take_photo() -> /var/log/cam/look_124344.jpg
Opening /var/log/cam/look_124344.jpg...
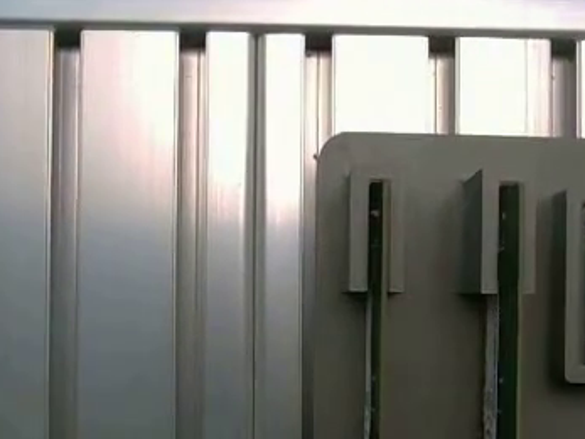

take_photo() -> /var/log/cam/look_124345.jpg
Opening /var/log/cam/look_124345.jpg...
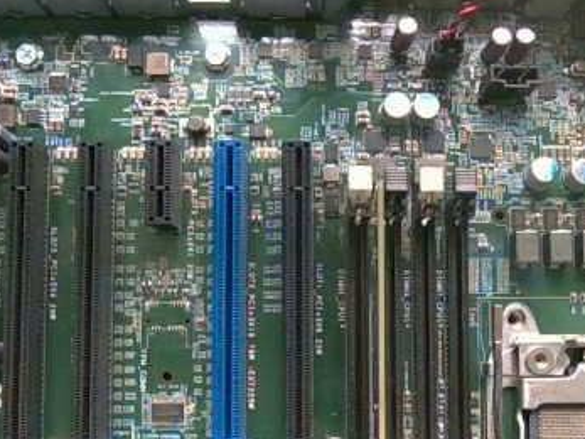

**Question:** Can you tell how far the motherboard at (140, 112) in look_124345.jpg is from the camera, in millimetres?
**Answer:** Roughly 216 mm from the viewpoint.

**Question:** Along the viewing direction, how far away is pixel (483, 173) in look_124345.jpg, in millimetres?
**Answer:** Depth: 209 mm.

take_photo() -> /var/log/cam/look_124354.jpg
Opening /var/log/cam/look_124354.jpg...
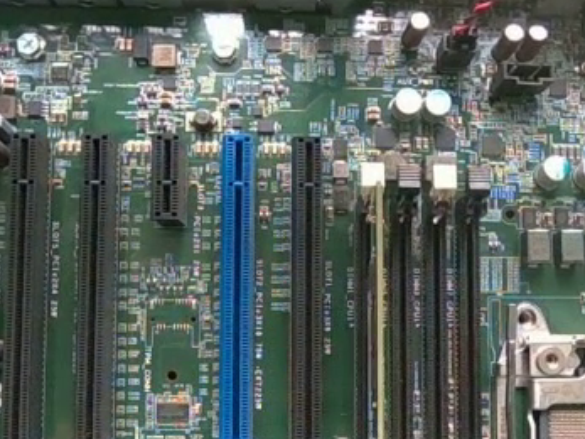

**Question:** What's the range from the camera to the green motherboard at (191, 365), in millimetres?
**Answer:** Estimated at 197 mm.

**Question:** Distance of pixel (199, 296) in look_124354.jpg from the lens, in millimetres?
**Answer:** 201 mm.

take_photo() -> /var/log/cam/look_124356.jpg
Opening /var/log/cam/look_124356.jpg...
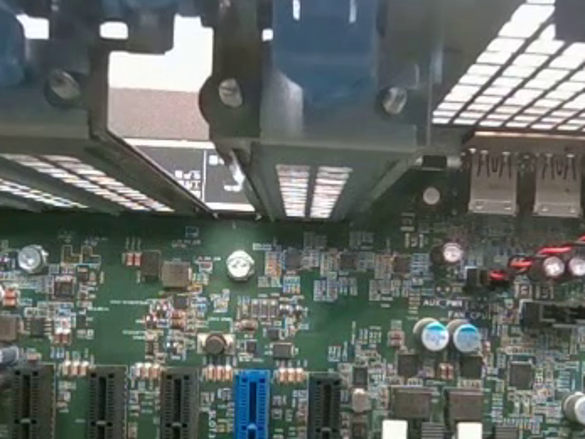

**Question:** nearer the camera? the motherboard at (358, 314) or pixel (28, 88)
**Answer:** It's pixel (28, 88).

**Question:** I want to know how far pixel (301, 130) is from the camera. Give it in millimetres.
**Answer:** It's 86 mm away.

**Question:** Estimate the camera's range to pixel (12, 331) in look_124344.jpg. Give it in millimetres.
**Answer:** I'd estimate 212 mm.

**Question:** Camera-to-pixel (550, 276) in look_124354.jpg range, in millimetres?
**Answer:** Depth: 201 mm.

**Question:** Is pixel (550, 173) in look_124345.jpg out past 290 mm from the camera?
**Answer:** No.

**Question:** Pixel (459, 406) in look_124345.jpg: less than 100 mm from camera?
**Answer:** No.

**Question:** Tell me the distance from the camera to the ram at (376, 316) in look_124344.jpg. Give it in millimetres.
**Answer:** The ram at (376, 316) in look_124344.jpg sits about 184 mm away.

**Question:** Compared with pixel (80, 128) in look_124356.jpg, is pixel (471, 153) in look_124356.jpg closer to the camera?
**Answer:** No.

